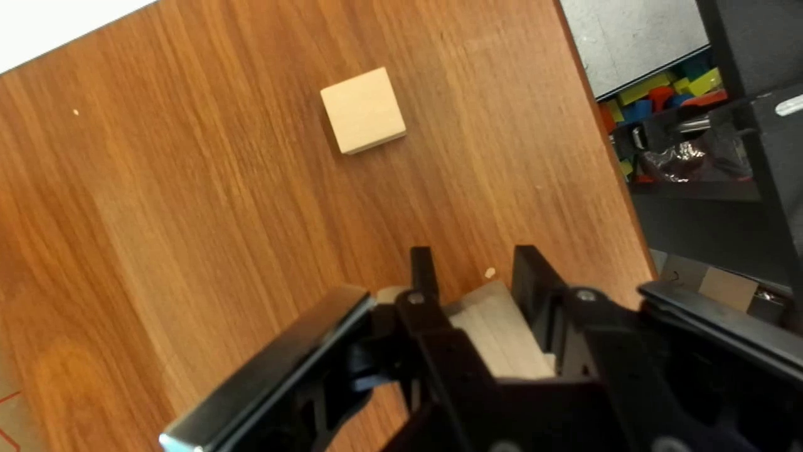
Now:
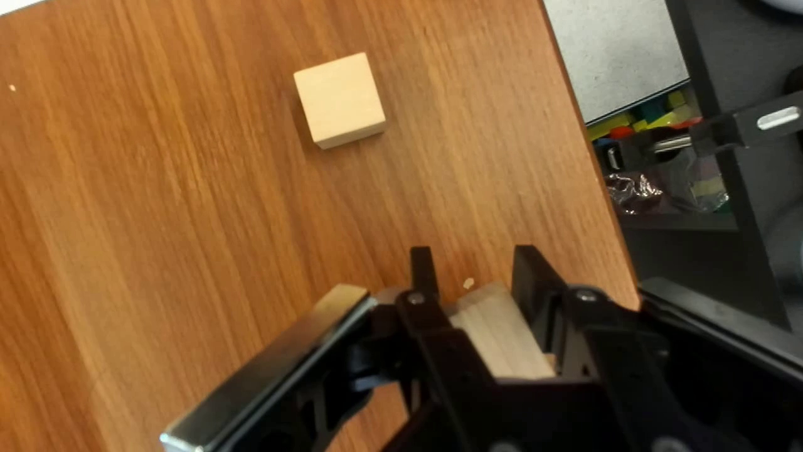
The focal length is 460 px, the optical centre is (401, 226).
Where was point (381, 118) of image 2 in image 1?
[402, 127]
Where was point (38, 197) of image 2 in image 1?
[105, 208]
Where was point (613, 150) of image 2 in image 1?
[638, 130]
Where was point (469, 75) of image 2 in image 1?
[485, 76]
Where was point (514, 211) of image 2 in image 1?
[531, 205]
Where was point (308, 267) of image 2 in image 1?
[343, 263]
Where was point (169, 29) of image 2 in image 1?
[206, 49]
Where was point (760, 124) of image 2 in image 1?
[779, 111]
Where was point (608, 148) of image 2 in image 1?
[633, 127]
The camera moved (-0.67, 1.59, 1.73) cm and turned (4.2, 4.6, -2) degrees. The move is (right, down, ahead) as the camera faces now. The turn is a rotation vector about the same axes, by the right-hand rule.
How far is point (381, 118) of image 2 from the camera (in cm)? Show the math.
Same point in image 1: (402, 127)
Lens distortion: small
With the camera's turn undone = (402, 127) rotated by (-4.2, -4.6, 2) degrees = (368, 161)
Disparity in y = 161 - 118 = 43 px
Pixels from centre = 161 - 226 = -65 px
Depth = (focal length * move down - pixels from centre * move ahead) / disparity = (460 * 1.59 - (-65) * 1.73) / 43 = (731.4 - (-112.45)) / 43 = 843.85 / 43 = 19.6 cm
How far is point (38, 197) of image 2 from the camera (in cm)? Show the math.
Same point in image 1: (105, 208)
Lens distortion: small
With the camera's turn undone = (105, 208) rotated by (-4.2, -4.6, 2) degrees = (50, 230)
Disparity in y = 230 - 197 = 33 px
Pixels from centre = 230 - 226 = 4 px
Depth = (focal length * move down - pixels from centre * move ahead) / disparity = (460 * 1.59 - 4 * 1.73) / 33 = (731.4 - 6.92) / 33 = 724.48 / 33 = 22.0 cm
